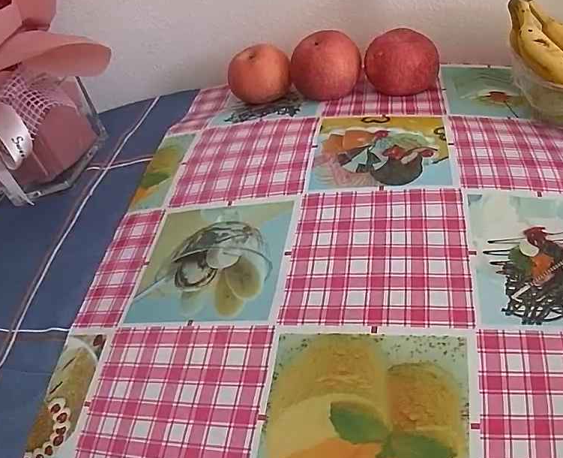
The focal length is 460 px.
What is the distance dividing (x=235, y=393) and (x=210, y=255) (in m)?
0.121

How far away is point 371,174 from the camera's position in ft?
1.196

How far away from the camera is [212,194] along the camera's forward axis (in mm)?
397

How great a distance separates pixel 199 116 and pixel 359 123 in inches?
7.68

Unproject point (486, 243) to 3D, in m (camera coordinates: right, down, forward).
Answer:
(0.139, 0.004, 0.295)

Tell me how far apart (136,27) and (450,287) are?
1.675 ft

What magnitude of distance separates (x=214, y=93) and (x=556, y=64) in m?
0.393

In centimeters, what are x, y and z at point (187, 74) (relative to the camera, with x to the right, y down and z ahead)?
(-12.3, -21.4, 59.2)

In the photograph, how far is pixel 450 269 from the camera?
0.936 feet

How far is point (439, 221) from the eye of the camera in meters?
0.317

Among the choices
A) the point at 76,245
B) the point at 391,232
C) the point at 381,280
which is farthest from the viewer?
the point at 76,245

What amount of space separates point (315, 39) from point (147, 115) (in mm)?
243

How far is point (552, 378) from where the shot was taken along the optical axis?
0.214 m

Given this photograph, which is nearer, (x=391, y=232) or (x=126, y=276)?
(x=391, y=232)

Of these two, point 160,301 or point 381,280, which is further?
point 160,301

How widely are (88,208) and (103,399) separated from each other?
0.238 meters

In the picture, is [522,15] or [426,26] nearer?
[522,15]

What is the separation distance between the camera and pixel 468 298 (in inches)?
10.46

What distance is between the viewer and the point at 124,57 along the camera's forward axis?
23.01 inches

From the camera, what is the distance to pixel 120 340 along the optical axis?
30.8 centimetres

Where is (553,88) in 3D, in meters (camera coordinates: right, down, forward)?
(0.224, -0.137, 0.336)

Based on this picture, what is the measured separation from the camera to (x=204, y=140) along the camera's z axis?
0.464 meters

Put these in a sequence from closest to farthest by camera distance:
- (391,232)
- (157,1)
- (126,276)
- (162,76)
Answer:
(391,232) < (126,276) < (157,1) < (162,76)
